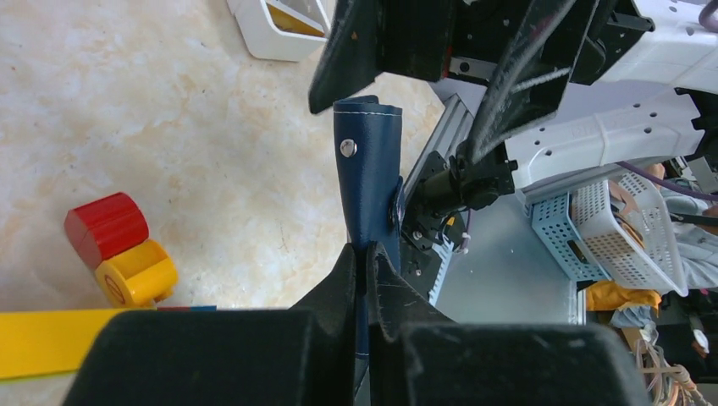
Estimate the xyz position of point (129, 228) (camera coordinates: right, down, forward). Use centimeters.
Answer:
(-15.7, 1.7, 24.3)

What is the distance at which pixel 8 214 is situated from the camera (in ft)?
0.82

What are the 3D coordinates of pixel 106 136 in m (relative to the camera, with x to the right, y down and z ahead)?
(-0.218, -0.056, 0.305)

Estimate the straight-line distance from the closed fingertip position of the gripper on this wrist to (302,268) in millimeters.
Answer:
259

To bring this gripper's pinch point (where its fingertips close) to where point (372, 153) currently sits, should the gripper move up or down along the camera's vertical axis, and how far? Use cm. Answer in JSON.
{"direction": "up", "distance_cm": 3.7}

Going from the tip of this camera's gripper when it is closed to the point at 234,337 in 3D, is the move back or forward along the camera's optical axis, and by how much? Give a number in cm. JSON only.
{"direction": "back", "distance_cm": 11.6}

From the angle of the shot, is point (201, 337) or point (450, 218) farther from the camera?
point (450, 218)

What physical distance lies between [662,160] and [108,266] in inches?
21.50

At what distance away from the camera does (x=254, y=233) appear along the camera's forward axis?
1.209 ft

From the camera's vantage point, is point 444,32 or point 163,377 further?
point 444,32

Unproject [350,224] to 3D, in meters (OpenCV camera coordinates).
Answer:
(-0.006, 0.008, 0.139)

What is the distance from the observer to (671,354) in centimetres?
322.1

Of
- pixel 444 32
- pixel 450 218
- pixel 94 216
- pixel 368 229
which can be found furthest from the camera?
pixel 450 218

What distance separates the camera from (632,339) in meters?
2.98

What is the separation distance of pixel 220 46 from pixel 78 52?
14.1 cm

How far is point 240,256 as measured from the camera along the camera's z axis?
1.151 ft

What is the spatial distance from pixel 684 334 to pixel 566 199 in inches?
145.54

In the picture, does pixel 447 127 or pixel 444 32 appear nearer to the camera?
pixel 444 32

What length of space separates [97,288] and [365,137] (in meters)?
0.26

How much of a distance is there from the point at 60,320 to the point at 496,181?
1.441 feet

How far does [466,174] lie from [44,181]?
0.43m

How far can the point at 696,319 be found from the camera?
130.94 inches

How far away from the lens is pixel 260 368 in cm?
3.1

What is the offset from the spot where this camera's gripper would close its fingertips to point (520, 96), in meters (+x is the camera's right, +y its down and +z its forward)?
(0.074, -0.070, 0.024)

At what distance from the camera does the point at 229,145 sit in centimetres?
38.3

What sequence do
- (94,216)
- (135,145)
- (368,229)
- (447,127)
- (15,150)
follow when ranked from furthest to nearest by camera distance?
1. (447,127)
2. (135,145)
3. (15,150)
4. (94,216)
5. (368,229)

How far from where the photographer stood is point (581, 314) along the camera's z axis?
33.38 inches
